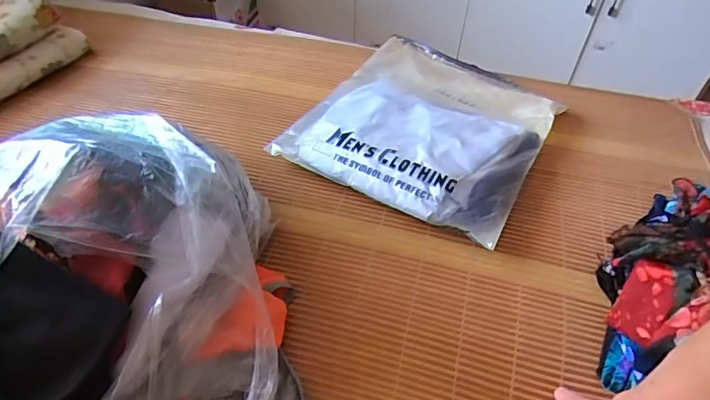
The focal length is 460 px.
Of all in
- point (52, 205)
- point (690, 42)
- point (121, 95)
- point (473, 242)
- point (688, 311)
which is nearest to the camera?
point (52, 205)

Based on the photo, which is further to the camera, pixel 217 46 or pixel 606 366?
pixel 217 46

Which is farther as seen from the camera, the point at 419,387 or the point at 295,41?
the point at 295,41

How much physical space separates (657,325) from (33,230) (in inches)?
24.21

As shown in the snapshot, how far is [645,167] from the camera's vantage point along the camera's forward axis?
0.737m

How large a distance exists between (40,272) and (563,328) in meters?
0.552

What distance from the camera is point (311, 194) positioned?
0.674 meters

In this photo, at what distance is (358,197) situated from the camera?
657mm

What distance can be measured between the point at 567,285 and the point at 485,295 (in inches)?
4.37

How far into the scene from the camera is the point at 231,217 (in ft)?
1.627

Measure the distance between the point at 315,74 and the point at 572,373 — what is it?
0.661 metres

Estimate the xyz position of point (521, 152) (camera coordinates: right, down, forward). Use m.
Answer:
(0.257, -0.073, 0.707)

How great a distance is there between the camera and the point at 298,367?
0.505 meters

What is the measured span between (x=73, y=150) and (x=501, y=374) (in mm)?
512

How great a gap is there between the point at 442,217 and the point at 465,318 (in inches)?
5.30

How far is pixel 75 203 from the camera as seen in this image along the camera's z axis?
0.434 metres

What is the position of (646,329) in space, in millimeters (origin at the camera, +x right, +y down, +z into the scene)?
(309, 137, 487)

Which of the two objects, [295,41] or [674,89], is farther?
[674,89]

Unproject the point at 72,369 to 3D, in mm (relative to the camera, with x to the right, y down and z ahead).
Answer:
(-243, 146, 396)

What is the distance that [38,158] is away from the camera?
469mm

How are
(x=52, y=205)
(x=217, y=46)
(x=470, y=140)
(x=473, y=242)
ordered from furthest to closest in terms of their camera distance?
(x=217, y=46) > (x=470, y=140) > (x=473, y=242) > (x=52, y=205)

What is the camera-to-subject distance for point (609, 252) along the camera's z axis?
0.619 metres

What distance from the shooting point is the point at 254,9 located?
1.798 meters
